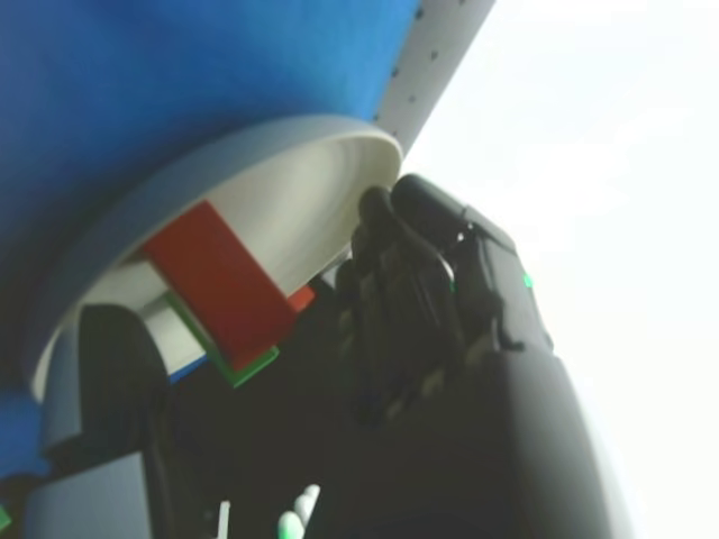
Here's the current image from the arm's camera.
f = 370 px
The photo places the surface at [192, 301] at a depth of 13.3 cm.
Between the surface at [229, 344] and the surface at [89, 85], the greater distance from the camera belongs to the surface at [229, 344].
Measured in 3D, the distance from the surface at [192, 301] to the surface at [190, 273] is 1.1 cm.
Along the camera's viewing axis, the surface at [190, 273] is 13.6 cm out.
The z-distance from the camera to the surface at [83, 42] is 7.9 cm.
